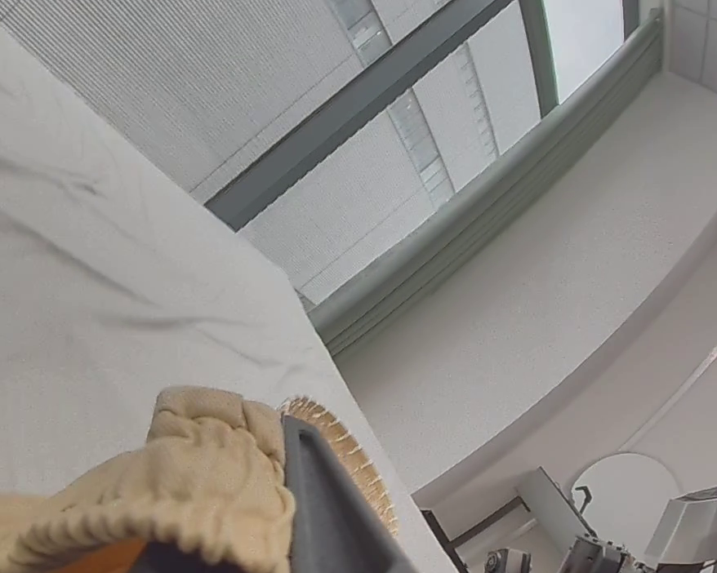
Query: Do you think the spot at pixel column 495, row 310 or the spot at pixel column 82, row 75 is closer to the camera? Reply in plain English.
Result: the spot at pixel column 82, row 75
Query: How far is the spot at pixel column 604, row 86 from me, looking through this camera? Reply in plain English.
Result: About 1.98 meters from the camera.
Query: The spot at pixel column 45, row 117 vs the spot at pixel column 518, row 206, which is nearer the lens? Reply in plain English.
Result: Should be the spot at pixel column 45, row 117.
Query: Could you figure out which of the spot at pixel column 510, row 79 and the spot at pixel column 452, row 544 is farther away? Reply in plain English.
Result: Looks like the spot at pixel column 452, row 544.
Query: Please estimate how far the spot at pixel column 82, row 75 lies from the spot at pixel column 495, row 310. Reply in plain English.
Result: About 1.99 meters apart.
Query: How much distance lies between the spot at pixel column 45, row 117 and the spot at pixel column 452, row 544, point to point? Reply in plain English.
Result: Best guess: 2.59 meters.
